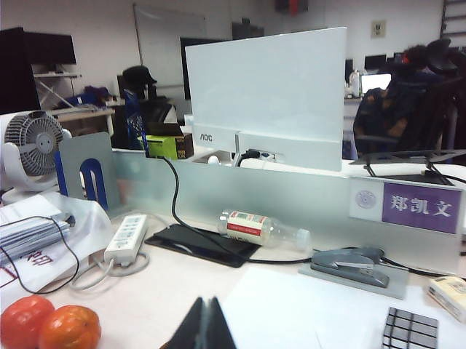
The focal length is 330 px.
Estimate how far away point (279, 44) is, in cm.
79.6
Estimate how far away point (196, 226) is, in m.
0.860
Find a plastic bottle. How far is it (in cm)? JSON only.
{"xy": [258, 229], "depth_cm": 71.9}
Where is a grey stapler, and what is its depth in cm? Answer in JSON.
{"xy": [348, 263], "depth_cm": 60.3}
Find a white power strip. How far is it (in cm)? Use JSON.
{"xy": [121, 250], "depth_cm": 68.2}
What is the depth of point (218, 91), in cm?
98.6
